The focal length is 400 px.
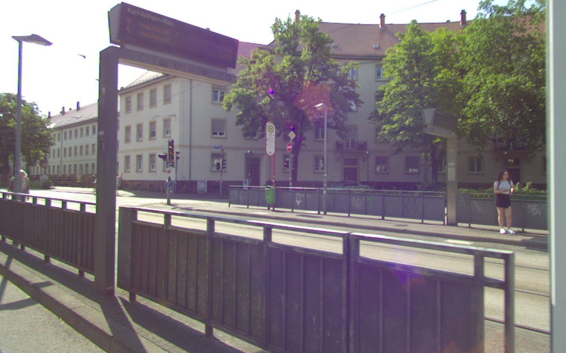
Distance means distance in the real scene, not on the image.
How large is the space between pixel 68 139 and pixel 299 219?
235 ft

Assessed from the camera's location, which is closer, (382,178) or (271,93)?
(271,93)

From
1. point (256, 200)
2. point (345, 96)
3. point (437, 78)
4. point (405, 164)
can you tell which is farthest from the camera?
point (405, 164)

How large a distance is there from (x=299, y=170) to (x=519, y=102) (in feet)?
69.9

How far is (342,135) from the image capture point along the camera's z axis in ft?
108

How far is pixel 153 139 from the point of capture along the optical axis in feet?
124

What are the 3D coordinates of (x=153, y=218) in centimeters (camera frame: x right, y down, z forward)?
(-448, 142, 1424)

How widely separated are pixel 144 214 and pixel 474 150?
31873 millimetres

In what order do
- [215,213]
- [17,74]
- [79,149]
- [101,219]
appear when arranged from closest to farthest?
[17,74]
[101,219]
[215,213]
[79,149]

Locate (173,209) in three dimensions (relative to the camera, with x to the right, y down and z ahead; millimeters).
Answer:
(-4876, 1409, 18310)

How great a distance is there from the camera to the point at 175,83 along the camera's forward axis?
35.1 meters

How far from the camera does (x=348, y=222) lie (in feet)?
38.0

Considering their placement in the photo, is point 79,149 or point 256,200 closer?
point 256,200

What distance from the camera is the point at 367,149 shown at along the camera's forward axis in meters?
37.8

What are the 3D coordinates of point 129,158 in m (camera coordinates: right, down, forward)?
(-15.49, -1.83, 41.44)

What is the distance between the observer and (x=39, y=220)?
6.49m

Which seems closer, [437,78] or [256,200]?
[256,200]

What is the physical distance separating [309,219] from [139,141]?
31299mm

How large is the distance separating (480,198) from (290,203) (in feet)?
24.7

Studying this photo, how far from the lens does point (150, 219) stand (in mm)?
14055

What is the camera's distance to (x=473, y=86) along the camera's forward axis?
24.7 m

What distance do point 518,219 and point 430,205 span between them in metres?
2.45

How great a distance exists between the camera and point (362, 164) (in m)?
38.7
